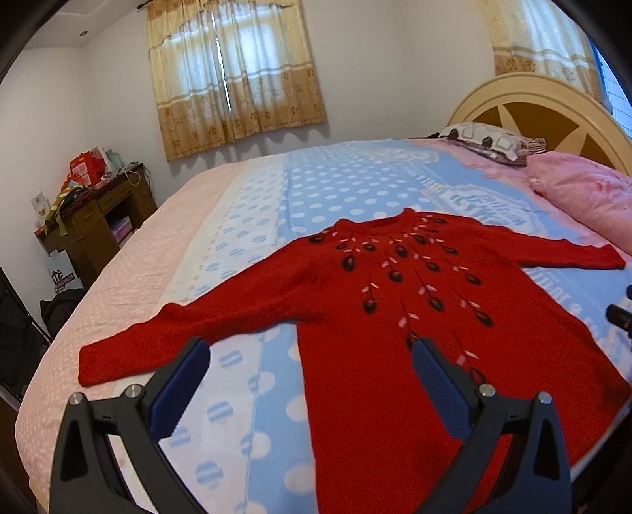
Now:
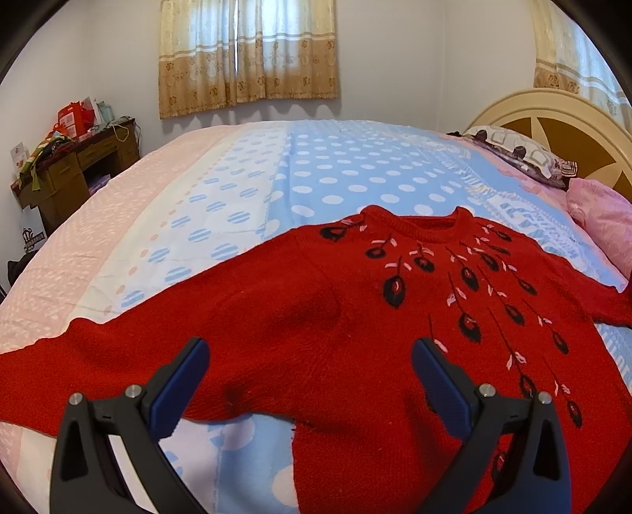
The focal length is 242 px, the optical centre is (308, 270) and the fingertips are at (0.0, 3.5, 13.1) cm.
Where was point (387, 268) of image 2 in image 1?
[345, 252]
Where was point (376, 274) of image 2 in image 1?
[339, 256]
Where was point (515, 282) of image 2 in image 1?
[440, 249]
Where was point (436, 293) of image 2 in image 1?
[375, 263]
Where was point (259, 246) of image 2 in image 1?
[274, 253]
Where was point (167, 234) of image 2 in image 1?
[214, 254]
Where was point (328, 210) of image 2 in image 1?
[315, 226]
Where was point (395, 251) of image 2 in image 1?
[354, 243]
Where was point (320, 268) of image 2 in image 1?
[308, 258]
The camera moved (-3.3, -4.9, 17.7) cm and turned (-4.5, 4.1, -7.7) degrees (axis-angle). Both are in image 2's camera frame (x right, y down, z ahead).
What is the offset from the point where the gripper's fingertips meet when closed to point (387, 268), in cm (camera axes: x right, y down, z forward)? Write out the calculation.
Match in image 1: (345, 252)
Lens distortion: small
Corrected for the turn = (345, 252) rotated by (4.5, -4.1, 7.7) degrees = (331, 237)
Parallax in x = 331 - 387 = -56 px
Pixels from centre = 331 - 308 = 23 px
Depth = (focal length * move right - pixels from centre * move ahead) / parallax = (242 * (-3.3) - 23 * 17.7) / (-56) = (-798.6 - 407.1) / (-56) = -1205.7 / (-56) = 21.5 cm
Right of the camera ≈ 7.3 cm
Down from the camera ≈ -0.2 cm
From the fingertips = (right, down, depth) - fingertips = (7.3, -0.2, 21.5) - (0.0, 3.5, 13.1) = (7.3, -3.7, 8.4) cm
Between the fingers? no
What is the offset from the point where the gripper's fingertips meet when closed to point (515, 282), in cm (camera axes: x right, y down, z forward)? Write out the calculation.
Match in image 1: (440, 249)
Lens distortion: too large to triangulate
Depth by eye ≈ 19.5 cm
Right of the camera ≈ 22.9 cm
Down from the camera ≈ 1.3 cm
From the fingertips = (right, down, depth) - fingertips = (22.9, 1.3, 19.5) - (0.0, 3.5, 13.1) = (22.9, -2.2, 6.4) cm
Between the fingers? no
